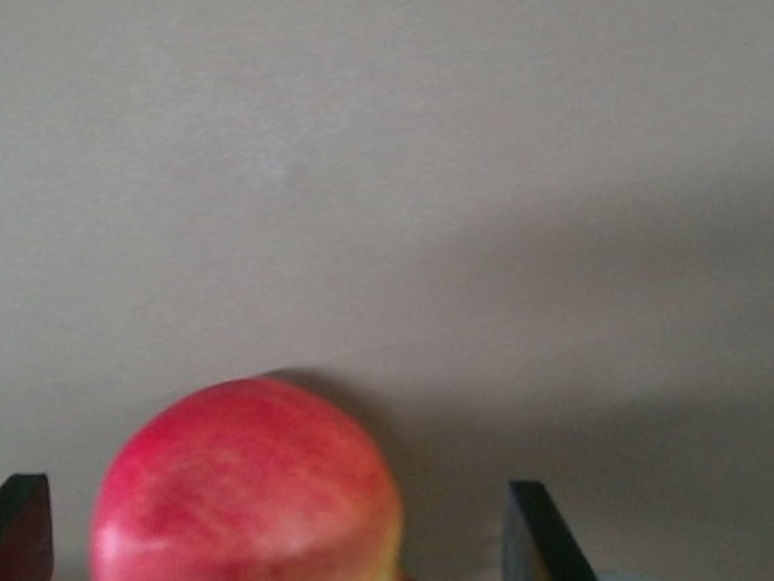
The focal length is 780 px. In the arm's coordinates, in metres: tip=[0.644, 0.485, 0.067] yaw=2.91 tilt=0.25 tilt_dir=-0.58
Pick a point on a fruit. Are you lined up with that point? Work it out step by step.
Fruit: pixel (252, 536)
Spot straight below the gripper: (304, 470)
Offset right in the picture ≈ -0.009 m
Offset up in the picture ≈ -0.012 m
Picture right, in the arm's axes = (cos(yaw), sin(yaw)) = (cos(2.91), sin(2.91)) = (-0.973, 0.230)
Picture up, in the arm's axes = (-sin(yaw), cos(yaw)) = (-0.230, -0.973)
Move = offset right * picture right + offset up * picture up = -0.009 * (-0.973, 0.230) + (-0.012) * (-0.230, -0.973) = (0.012, 0.010) m
Target = tip + move = (0.644, 0.485) + (0.012, 0.010) = (0.656, 0.495) m
Length of the move = sqrt(0.012^2 + 0.010^2) = 0.016 m
Lined up (within 0.02 m)? 0.016 < 0.02, so yes
